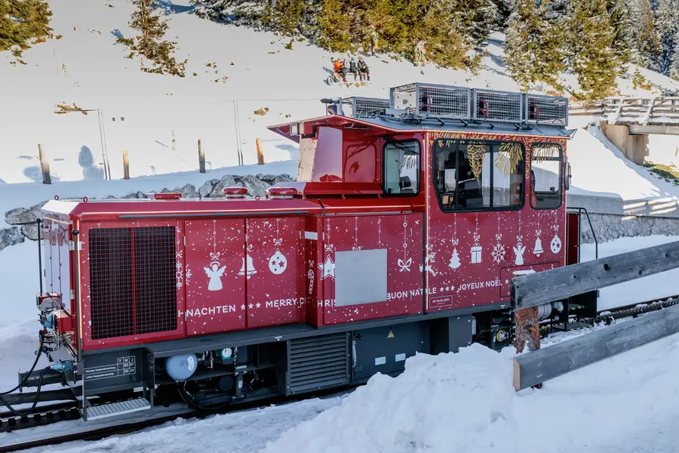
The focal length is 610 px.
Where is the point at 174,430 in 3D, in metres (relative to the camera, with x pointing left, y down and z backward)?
(1.75, 2.16, -6.43)

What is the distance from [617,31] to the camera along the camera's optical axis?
4988 centimetres

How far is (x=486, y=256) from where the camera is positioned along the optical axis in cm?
863

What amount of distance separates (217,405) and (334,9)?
30883 millimetres

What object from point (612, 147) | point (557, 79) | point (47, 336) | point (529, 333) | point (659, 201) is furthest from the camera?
point (557, 79)

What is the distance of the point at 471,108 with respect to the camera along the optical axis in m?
8.59

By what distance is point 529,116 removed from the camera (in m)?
9.36

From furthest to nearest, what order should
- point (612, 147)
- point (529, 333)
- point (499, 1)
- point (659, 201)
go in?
point (499, 1) > point (612, 147) > point (659, 201) > point (529, 333)

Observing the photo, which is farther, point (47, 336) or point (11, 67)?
point (11, 67)

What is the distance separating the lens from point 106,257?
644cm

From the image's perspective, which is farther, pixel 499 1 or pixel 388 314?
pixel 499 1

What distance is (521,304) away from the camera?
469cm

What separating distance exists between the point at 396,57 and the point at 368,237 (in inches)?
1208

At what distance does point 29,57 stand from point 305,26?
1475 cm

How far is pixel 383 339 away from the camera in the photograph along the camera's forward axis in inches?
315

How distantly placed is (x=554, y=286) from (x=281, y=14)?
32567 mm

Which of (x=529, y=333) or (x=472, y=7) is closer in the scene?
(x=529, y=333)

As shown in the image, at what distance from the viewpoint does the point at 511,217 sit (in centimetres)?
883

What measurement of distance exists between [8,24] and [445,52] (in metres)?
24.7

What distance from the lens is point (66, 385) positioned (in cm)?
698

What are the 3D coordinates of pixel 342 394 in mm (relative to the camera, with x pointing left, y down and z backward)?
(-34, 2174, -7855)

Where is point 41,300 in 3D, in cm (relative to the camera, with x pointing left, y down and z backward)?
(354, 88, -722)

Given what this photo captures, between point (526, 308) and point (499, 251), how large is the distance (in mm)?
4131
